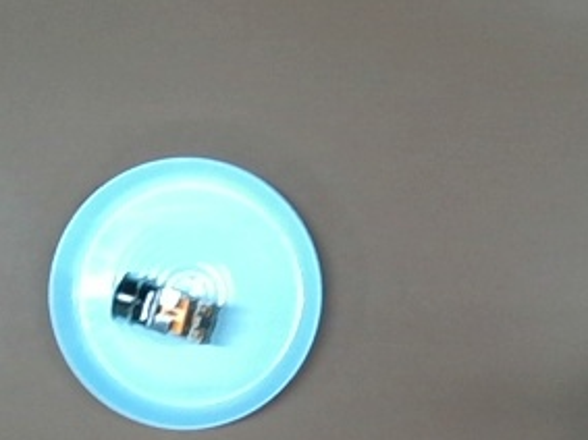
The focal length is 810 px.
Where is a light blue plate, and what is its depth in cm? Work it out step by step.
Position in the image: (198, 225)
Endpoints: (50, 293), (321, 293)
Apparent span = 321 - 50 = 271 px
True span: about 18.5 cm
Depth = focal length * true span / apparent span = 810 * 18.5 / 271 = 55.3 cm
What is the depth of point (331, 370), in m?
0.570
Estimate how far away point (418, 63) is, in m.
0.570
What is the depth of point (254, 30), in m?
0.568
